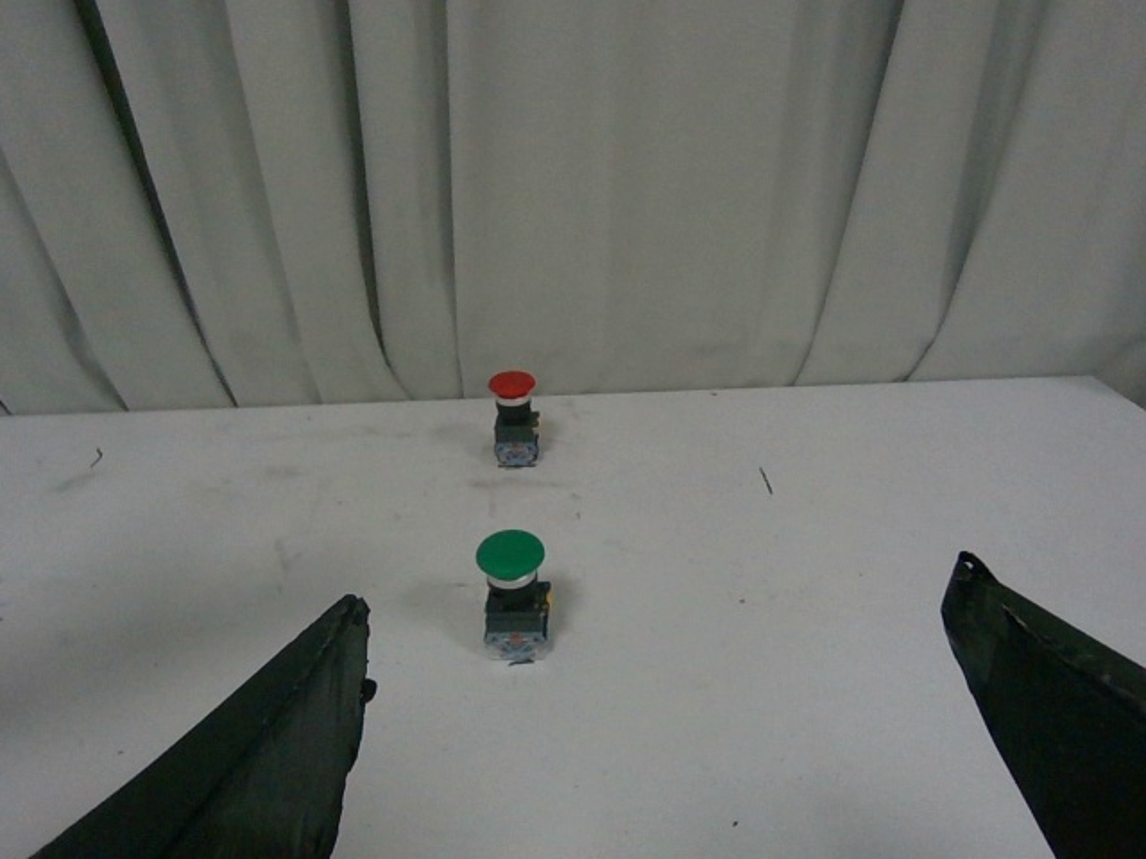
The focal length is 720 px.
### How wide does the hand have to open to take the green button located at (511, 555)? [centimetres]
Probably around 3.6 cm.

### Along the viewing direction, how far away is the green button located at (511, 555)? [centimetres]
The depth is 39.3 cm.

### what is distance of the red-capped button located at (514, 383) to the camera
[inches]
I'd estimate 22.7 in.

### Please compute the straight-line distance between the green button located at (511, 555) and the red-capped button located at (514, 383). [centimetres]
~21.3 cm

